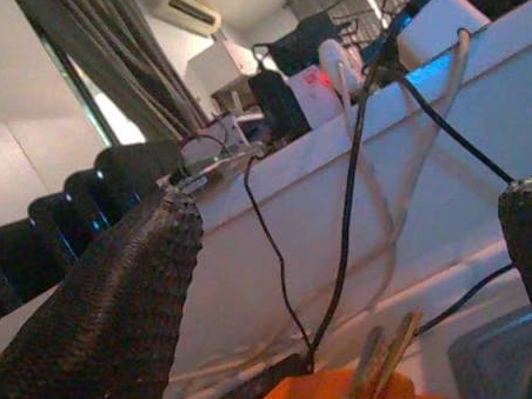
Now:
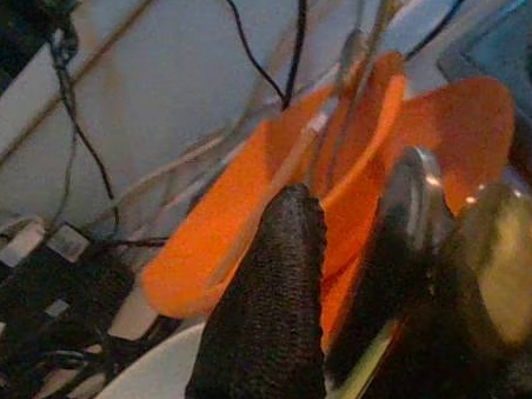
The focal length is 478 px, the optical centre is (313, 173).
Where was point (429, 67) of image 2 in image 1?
[442, 352]
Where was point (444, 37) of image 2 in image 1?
[458, 321]
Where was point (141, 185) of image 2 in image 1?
hidden
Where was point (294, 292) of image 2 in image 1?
on the gripper
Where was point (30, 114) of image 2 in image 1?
hidden
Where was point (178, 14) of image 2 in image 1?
[233, 253]
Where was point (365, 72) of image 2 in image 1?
[381, 381]
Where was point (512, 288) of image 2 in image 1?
out of view
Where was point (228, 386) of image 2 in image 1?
on the gripper
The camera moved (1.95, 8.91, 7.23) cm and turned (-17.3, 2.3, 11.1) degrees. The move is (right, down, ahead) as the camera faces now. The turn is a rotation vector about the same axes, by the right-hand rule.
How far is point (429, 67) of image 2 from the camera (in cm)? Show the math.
Match in image 1: (442, 352)
Lens distortion: small
Without the rotation = (442, 352) rotated by (17.3, -2.3, -11.1) degrees = (432, 176)
Disparity in y = 176 - 67 = 109 px
Pixels from centre = 176 - 173 = 3 px
Depth = (focal length · move down - pixels from centre · move ahead) / disparity = (478 · 8.91 - 3 · 7.23) / 109 = (4258.98 - 21.69) / 109 = 4237.29 / 109 = 38.9 cm
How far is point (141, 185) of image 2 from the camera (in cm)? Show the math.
Match in image 1: hidden, so can't triangulate
Depth by eye ≈ 50.7 cm
